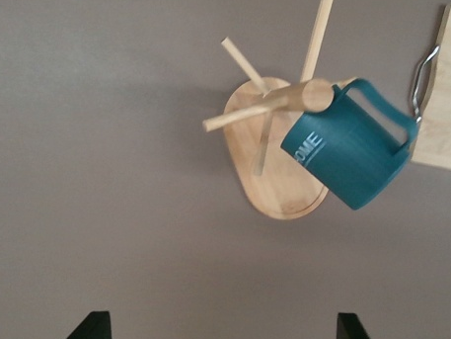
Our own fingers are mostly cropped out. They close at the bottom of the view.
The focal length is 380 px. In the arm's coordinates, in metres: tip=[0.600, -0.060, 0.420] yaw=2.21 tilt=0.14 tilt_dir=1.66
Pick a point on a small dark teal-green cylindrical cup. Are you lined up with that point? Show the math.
Small dark teal-green cylindrical cup: at (339, 142)
Where the gripper would land: (206, 187)
Error right in the picture: about 0.114 m
Error up in the picture: about 0.073 m
Picture right, in the arm's axes = (cos(yaw), sin(yaw)) = (cos(2.21), sin(2.21)) = (-0.597, 0.803)
Picture up, in the arm's axes = (-sin(yaw), cos(yaw)) = (-0.803, -0.597)
Move = error right * picture right + error up * picture up = 0.114 * (-0.597, 0.803) + 0.073 * (-0.803, -0.597) = (-0.127, 0.048) m
New position = tip + move = (0.600, -0.060) + (-0.127, 0.048) = (0.473, -0.012) m
Distance to move = sqrt((-0.127)^2 + 0.048^2) = 0.136 m
Lined up (within 0.02 m)? 0.136 >= 0.02, so no
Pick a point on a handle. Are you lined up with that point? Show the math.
Handle: at (361, 85)
Where the gripper would land: (206, 187)
Error right in the picture: about 0.133 m
Error up in the picture: about 0.123 m
Picture right, in the arm's axes = (cos(yaw), sin(yaw)) = (cos(2.21), sin(2.21)) = (-0.597, 0.803)
Picture up, in the arm's axes = (-sin(yaw), cos(yaw)) = (-0.803, -0.597)
Move = error right * picture right + error up * picture up = 0.133 * (-0.597, 0.803) + 0.123 * (-0.803, -0.597) = (-0.178, 0.033) m
New position = tip + move = (0.600, -0.060) + (-0.178, 0.033) = (0.422, -0.027) m
Distance to move = sqrt((-0.178)^2 + 0.033^2) = 0.181 m
Lined up (within 0.02 m)? 0.181 >= 0.02, so no
